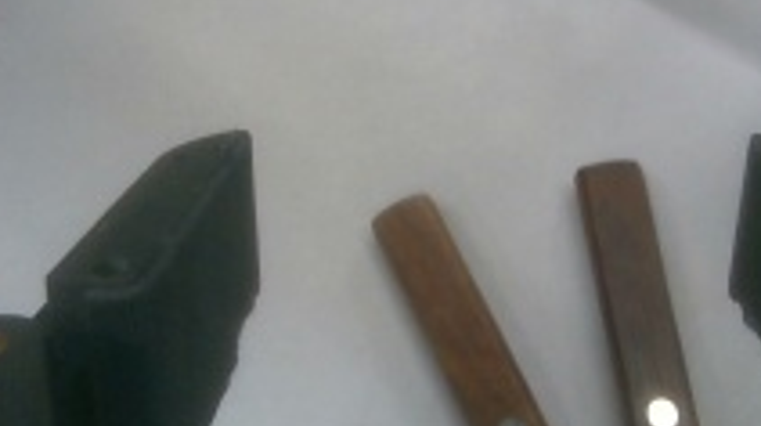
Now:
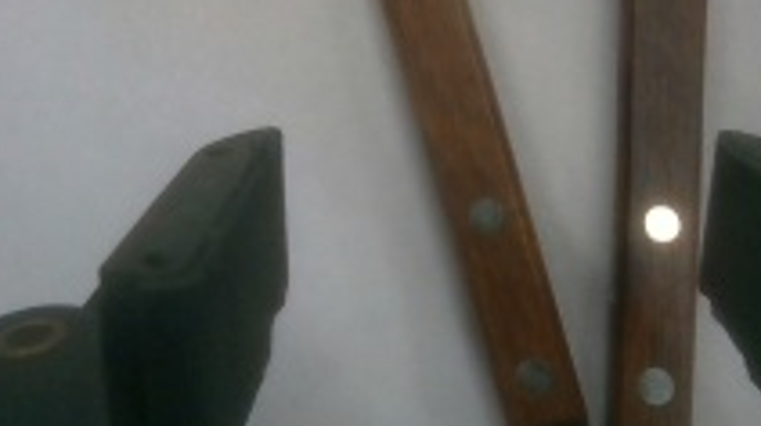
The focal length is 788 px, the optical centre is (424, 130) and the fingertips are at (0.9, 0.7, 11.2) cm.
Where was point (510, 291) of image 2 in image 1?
out of view
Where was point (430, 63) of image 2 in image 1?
[441, 312]
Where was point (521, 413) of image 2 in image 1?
out of view
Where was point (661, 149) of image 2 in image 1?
[647, 352]
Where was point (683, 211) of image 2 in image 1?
[678, 401]
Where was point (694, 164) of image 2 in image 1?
[676, 360]
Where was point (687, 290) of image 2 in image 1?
out of view
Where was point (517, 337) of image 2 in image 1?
out of view
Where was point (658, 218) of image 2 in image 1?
[659, 410]
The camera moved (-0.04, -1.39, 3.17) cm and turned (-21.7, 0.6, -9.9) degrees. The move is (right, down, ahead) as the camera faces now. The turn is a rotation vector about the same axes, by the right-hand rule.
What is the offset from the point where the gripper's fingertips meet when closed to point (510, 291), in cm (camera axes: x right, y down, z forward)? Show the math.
Same point in image 1: out of view, so can't triangulate
Depth ≈ 13.2 cm
Right of the camera = (x - centre x) * depth / focal length = (510 - 424) * 13.2 / 788 = 1.4 cm
Down from the camera = (y - centre y) * depth / focal length = (291 - 130) * 13.2 / 788 = 2.7 cm
From the fingertips = (right, down, depth) - fingertips = (1.4, 2.7, 13.2) - (0.9, 0.7, 11.2) = (0.5, 2.0, 2.0) cm
If I closed now, would that point be between the fingertips? no
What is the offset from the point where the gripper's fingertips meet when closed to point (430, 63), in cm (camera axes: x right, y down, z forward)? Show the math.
Same point in image 1: (441, 312)
Lens distortion: small
With the camera's turn undone = (441, 312) rotated by (21.7, -0.6, 9.9) degrees = (427, 10)
Shift in y = 10 - 63 = -53 px
Pixels from centre = 10 - 130 = -120 px
Depth = (focal length * move down - pixels from centre * move ahead) / shift = (788 * (-1.39) - (-120) * 3.17) / (-53) = (-1095.32 - (-380.4)) / (-53) = -714.92 / (-53) = 13.5 cm
Right of the camera = (x - centre x) * depth / focal length = (430 - 424) * 13.5 / 788 = 0.1 cm
Down from the camera = (y - centre y) * depth / focal length = (63 - 130) * 13.5 / 788 = -1.1 cm
From the fingertips = (right, down, depth) - fingertips = (0.1, -1.1, 13.5) - (0.9, 0.7, 11.2) = (-0.8, -1.8, 2.3) cm
If I closed now, would that point be between the fingertips? no
